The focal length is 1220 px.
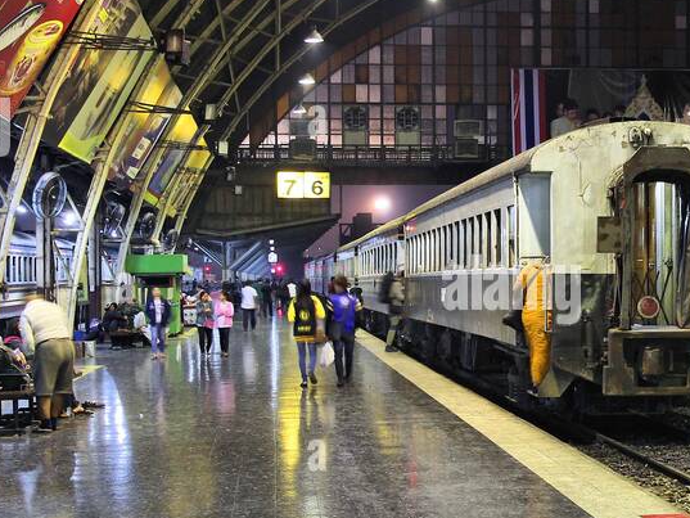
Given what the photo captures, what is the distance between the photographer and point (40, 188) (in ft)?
84.2

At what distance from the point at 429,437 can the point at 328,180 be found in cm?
3552

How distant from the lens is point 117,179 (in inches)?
1271

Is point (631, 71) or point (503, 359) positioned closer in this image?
point (503, 359)

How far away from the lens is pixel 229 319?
1114 inches

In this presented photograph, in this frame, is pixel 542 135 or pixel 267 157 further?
pixel 267 157

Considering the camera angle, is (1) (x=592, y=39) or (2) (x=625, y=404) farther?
(1) (x=592, y=39)

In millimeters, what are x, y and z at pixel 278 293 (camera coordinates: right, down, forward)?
(-3228, 1753, 61511)

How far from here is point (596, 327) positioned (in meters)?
12.8

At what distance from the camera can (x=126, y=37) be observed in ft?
84.7

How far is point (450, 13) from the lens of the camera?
52.1m

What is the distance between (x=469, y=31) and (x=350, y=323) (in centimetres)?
3431

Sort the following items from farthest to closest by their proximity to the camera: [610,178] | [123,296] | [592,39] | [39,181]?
[592,39] → [123,296] → [39,181] → [610,178]

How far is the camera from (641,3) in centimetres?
5159

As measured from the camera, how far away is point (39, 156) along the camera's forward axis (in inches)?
1009

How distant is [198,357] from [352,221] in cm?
2492

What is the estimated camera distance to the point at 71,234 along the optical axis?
30.9 meters

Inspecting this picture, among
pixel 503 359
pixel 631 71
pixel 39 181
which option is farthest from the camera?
pixel 631 71

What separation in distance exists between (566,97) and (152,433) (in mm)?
32388

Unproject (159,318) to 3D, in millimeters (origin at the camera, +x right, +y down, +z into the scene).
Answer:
(-4814, 1592, 33180)

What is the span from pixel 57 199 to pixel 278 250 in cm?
3654

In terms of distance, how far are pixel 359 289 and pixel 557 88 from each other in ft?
35.9

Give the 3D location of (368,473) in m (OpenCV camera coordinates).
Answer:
(0.20, 1.89, 10.76)
